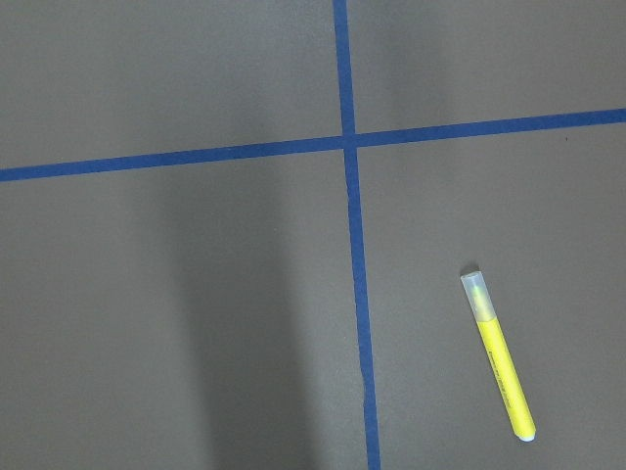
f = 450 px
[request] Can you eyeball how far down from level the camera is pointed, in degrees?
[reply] ~84 deg
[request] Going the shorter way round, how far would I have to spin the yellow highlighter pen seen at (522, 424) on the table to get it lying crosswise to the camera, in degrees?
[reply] ~70 deg
